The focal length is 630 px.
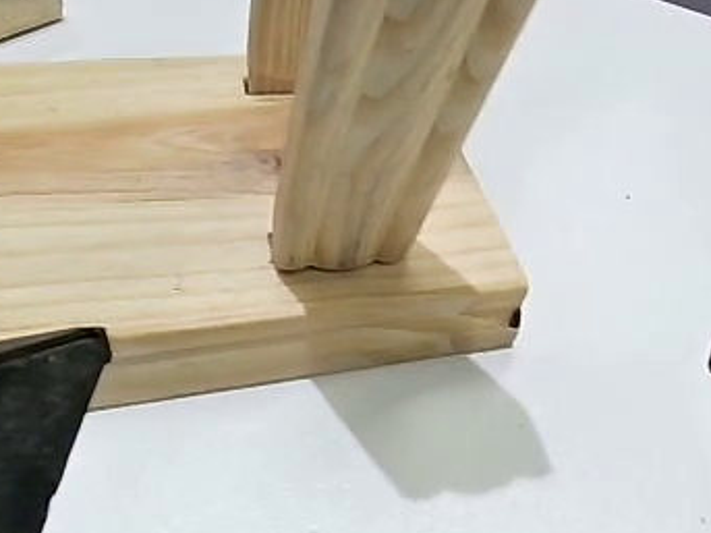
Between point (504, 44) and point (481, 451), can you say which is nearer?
point (504, 44)

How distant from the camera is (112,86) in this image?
0.233 meters

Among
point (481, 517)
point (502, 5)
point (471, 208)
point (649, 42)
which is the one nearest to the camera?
point (502, 5)

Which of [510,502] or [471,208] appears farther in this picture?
[471,208]

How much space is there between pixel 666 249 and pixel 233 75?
170 mm

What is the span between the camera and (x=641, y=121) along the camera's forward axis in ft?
0.900

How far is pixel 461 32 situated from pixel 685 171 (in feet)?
0.584

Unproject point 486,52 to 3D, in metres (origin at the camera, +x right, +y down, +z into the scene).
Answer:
(0.025, -0.040, 0.120)

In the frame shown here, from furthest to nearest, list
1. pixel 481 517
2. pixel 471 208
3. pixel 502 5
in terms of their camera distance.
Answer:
pixel 471 208
pixel 481 517
pixel 502 5

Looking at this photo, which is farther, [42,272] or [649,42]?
[649,42]

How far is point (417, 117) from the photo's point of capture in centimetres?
12.8

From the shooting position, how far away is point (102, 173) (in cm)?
19.9

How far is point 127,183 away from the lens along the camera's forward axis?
196 millimetres

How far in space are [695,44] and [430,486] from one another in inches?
11.88

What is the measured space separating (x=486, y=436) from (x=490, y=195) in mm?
105

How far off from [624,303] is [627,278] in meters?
0.012

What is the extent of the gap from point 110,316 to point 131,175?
5.8 centimetres

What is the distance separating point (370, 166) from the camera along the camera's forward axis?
139 millimetres

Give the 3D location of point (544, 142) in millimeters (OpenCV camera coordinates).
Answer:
(79, -52, 261)

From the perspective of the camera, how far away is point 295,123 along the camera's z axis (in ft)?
0.445

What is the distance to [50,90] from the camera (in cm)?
22.9

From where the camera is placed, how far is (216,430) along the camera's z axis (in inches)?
6.23

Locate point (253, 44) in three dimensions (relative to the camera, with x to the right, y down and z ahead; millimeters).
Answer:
(-34, -76, 226)
